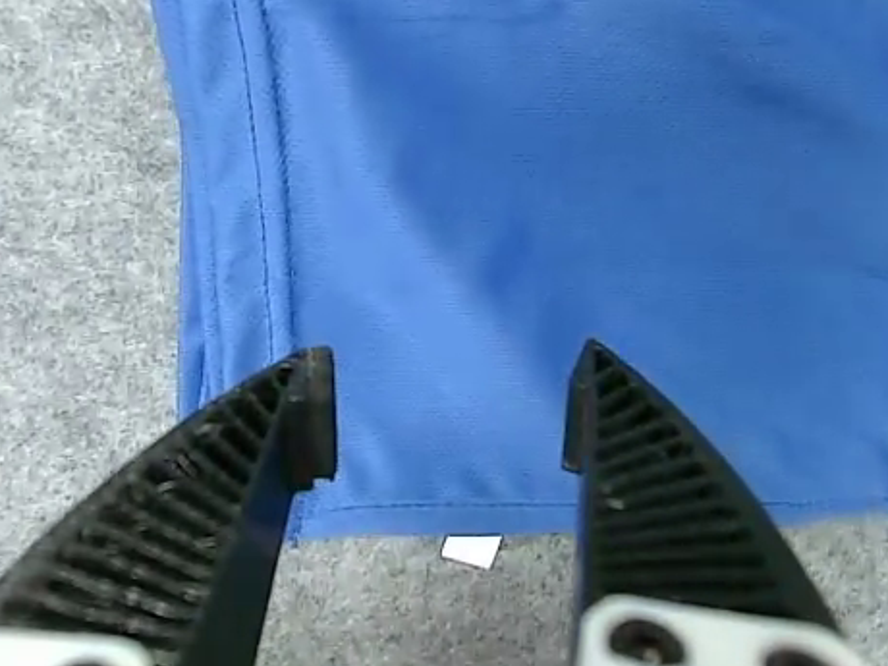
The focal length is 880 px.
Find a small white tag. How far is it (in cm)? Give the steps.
Pixel: (471, 553)
Edge pixels: (441, 552), (497, 552)
Apparent span = 497 - 441 = 56 px
Physical span ~ 1.4 cm
Distance from the camera = focal length * physical span / apparent span = 880 * 1.4 / 56 = 22.0 cm
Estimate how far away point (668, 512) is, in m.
0.091
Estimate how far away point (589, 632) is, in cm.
7.4
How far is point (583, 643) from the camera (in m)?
0.073
